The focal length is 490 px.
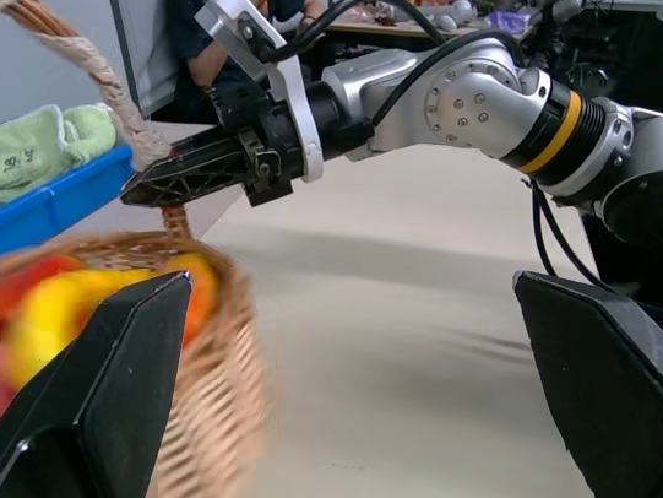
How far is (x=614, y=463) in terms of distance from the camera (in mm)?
70

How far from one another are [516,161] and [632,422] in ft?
0.83

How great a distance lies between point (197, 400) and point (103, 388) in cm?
15.4

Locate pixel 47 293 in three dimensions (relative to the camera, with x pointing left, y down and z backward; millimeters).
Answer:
(142, 22, -233)

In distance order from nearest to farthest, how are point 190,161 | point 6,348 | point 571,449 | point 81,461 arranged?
point 81,461 → point 571,449 → point 6,348 → point 190,161

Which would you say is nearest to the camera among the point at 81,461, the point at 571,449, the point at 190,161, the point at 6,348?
the point at 81,461

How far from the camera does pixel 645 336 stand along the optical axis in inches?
2.73

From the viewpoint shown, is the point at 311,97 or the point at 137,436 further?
the point at 311,97

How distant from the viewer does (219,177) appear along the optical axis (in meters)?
0.28

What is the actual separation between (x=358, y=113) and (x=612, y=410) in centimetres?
24.7

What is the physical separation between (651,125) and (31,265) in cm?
37.4

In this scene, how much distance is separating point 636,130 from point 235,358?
0.27 meters

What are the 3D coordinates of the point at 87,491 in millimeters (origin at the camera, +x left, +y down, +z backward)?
(32, 32, -61)

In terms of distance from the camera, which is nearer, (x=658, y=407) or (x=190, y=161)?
(x=658, y=407)

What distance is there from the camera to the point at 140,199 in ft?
0.90

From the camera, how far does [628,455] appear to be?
6.7 cm

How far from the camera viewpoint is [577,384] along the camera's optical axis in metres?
0.08

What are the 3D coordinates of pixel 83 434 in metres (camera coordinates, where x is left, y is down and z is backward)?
(0.030, 0.023, -0.057)

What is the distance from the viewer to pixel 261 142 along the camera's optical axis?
267 millimetres

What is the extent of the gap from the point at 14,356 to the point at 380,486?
203 millimetres

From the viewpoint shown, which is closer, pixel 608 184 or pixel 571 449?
pixel 571 449

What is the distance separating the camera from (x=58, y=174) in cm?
54.7

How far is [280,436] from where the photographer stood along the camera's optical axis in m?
0.30
